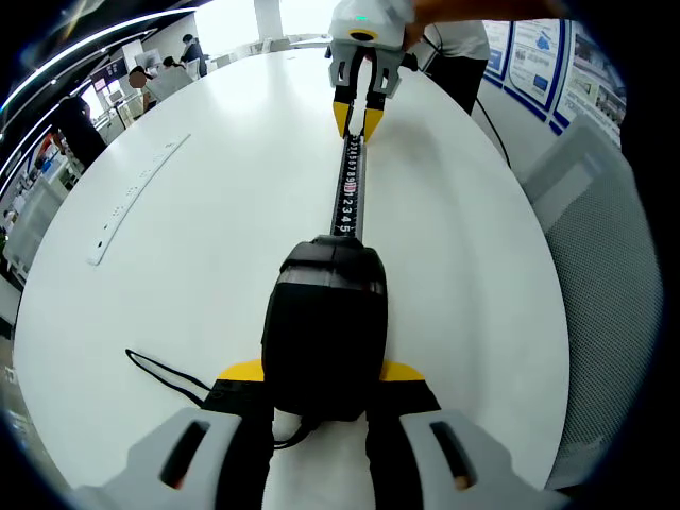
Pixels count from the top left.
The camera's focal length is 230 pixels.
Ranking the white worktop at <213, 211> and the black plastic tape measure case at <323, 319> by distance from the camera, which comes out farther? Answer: the white worktop
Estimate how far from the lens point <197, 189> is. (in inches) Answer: 8.9 in
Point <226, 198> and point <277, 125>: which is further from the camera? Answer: point <277, 125>
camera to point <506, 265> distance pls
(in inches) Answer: 6.6 in
